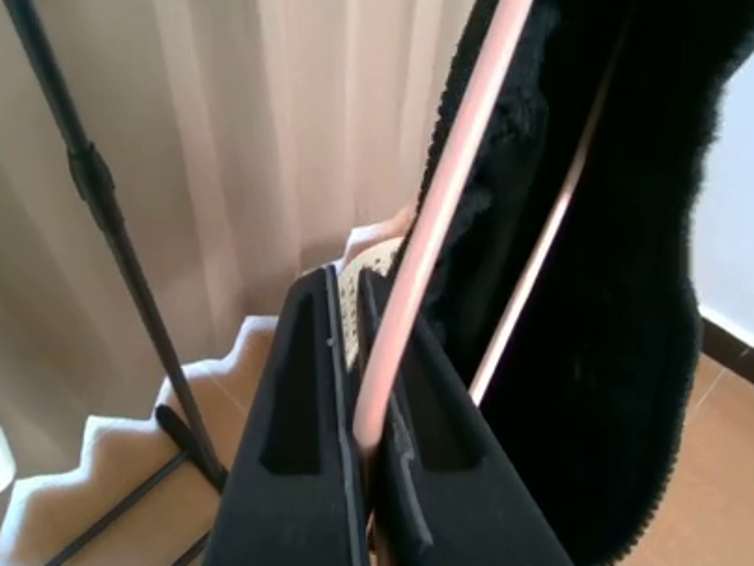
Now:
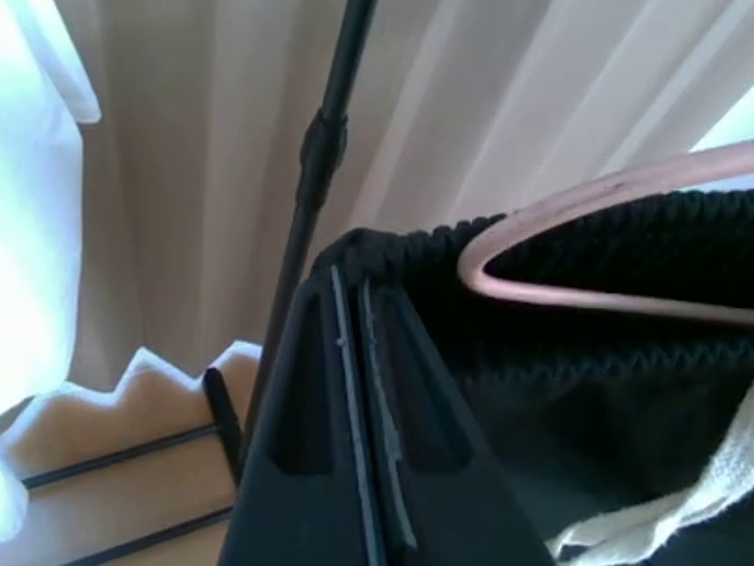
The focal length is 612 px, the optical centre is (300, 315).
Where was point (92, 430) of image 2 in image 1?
[74, 509]
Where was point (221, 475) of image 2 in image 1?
[208, 496]
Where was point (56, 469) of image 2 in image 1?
[54, 557]
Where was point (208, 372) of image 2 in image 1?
[157, 410]
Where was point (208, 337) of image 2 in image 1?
[136, 381]
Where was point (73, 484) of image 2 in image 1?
[77, 563]
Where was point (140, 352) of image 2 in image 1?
[91, 421]
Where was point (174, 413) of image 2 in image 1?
[141, 460]
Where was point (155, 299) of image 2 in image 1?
[72, 368]
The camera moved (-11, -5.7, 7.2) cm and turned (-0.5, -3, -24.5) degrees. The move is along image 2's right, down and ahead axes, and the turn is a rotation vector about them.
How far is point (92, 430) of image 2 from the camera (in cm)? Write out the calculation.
Same point in image 1: (74, 509)
Lens distortion: small
Without the rotation = (74, 509) rotated by (0.5, 3, 24.5) degrees = (52, 397)
Shift in x = 52 - 92 = -40 px
Pixels from centre = 52 - 300 = -248 px
Depth = (focal length * move right - pixels from centre * move ahead) / shift = (612 * (-11) - (-248) * 7.2) / (-40) = (-6732 - (-1785.6)) / (-40) = -4946.4 / (-40) = 123.7 cm
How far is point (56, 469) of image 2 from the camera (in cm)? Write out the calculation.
Same point in image 1: (54, 557)
Lens distortion: small
Without the rotation = (54, 557) rotated by (0.5, 3, 24.5) degrees = (16, 432)
Shift in x = 16 - 56 = -40 px
Pixels from centre = 16 - 300 = -284 px
Depth = (focal length * move right - pixels from centre * move ahead) / shift = (612 * (-11) - (-284) * 7.2) / (-40) = (-6732 - (-2044.8)) / (-40) = -4687.2 / (-40) = 117.2 cm
